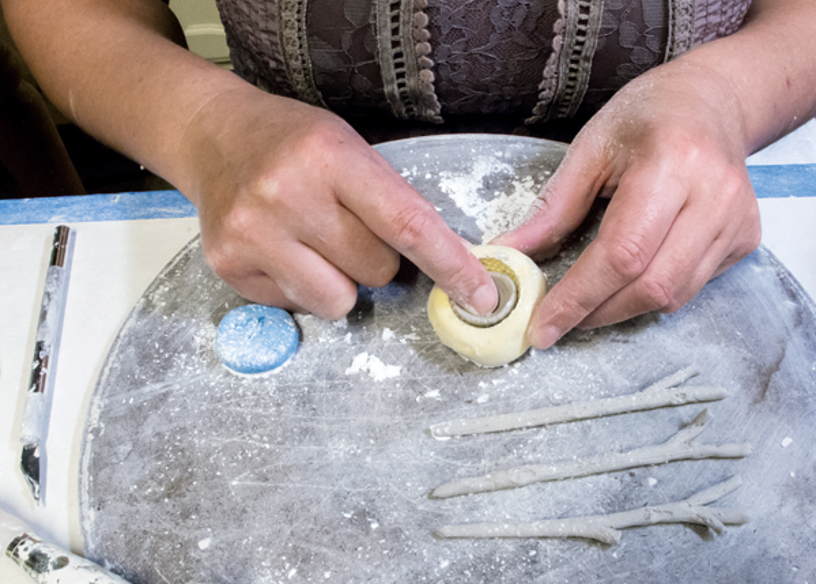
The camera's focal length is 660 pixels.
Operator: Quick one: depth of the textured clay stick at column 597, row 464 (centimetres)? Number only.
Robot: 29.6
Operator: real length of the textured clay stick at column 597, row 464 (centimetres)? Number only.
Robot: 14.5
